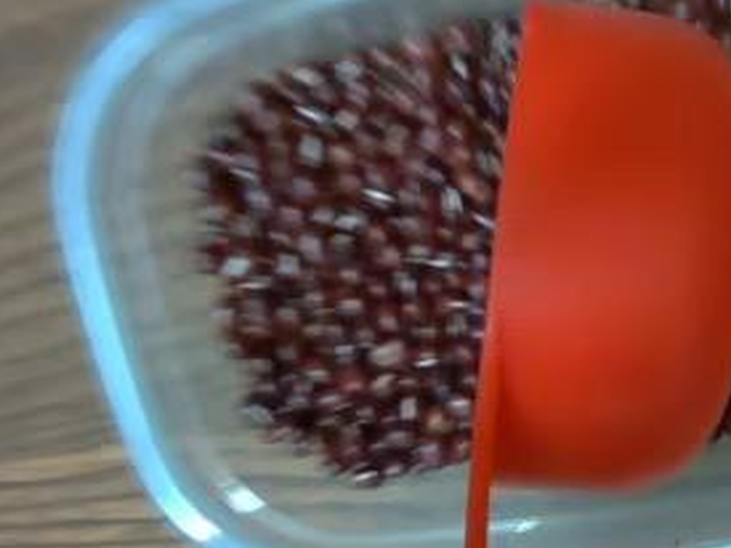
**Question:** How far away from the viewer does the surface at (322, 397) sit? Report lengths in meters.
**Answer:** about 0.188 m

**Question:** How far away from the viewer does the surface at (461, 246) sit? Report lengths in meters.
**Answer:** about 0.175 m

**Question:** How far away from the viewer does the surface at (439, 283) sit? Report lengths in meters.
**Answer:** about 0.178 m

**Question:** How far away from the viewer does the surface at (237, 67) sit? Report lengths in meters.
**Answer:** about 0.175 m

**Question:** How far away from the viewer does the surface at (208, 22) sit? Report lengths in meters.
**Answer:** about 0.158 m

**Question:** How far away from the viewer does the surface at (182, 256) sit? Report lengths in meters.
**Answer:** about 0.182 m

